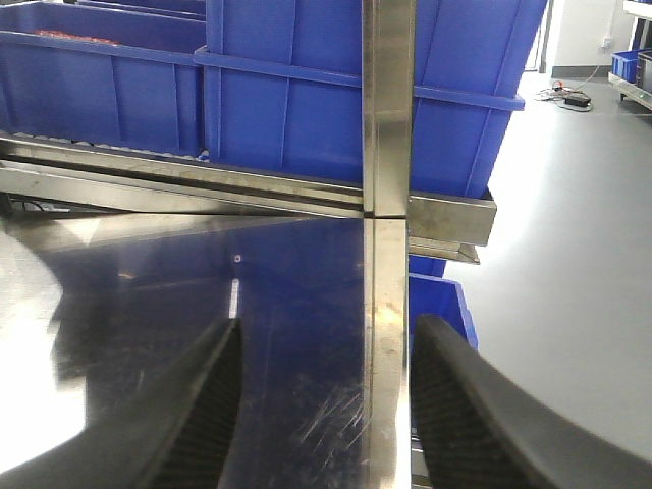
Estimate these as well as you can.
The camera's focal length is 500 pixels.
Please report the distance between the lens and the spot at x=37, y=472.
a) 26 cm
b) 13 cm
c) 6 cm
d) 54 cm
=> c
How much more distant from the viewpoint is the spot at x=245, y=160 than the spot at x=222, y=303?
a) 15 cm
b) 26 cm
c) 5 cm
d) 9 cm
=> b
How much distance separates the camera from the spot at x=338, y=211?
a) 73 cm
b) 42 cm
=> a
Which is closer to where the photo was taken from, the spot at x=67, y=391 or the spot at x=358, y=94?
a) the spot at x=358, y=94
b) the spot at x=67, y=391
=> b
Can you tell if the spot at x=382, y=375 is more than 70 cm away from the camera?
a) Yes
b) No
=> b
